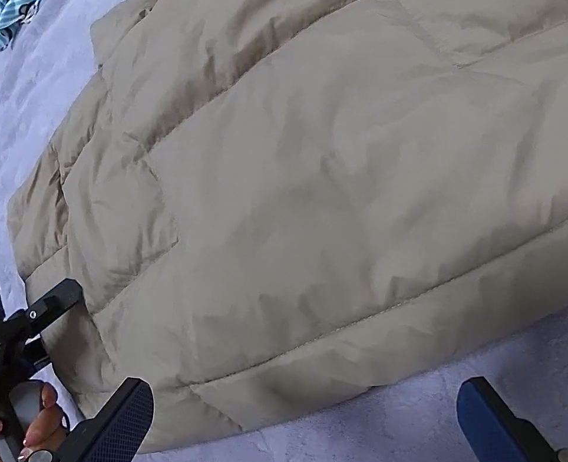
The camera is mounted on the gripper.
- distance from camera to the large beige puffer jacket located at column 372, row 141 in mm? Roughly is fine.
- Around 125 millimetres.
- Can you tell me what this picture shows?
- A large beige padded item, which looks like a puffer jacket, is spread on a pale purple surface, with black gripper tips at the bottom edge and part of another dark device at the left.
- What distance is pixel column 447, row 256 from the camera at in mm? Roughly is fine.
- Around 112 millimetres.
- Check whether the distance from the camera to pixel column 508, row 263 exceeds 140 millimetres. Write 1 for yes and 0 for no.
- 0
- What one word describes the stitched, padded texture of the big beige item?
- Quilted
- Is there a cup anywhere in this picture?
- No, there isn't one.
